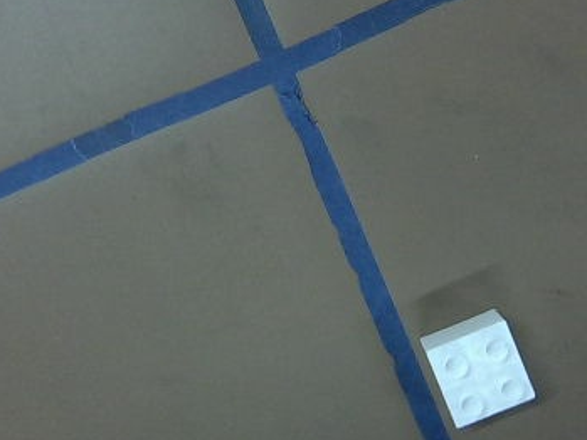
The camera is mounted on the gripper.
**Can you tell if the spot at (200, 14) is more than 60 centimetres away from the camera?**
No.

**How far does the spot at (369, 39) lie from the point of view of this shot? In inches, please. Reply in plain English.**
The distance between the lens and the spot at (369, 39) is 11.7 inches.

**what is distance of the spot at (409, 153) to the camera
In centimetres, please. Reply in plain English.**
The spot at (409, 153) sits 30.1 centimetres from the camera.

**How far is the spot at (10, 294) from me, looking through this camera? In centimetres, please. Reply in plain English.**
The spot at (10, 294) appears at a camera distance of 31.6 centimetres.

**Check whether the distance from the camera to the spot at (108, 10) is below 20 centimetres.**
No.

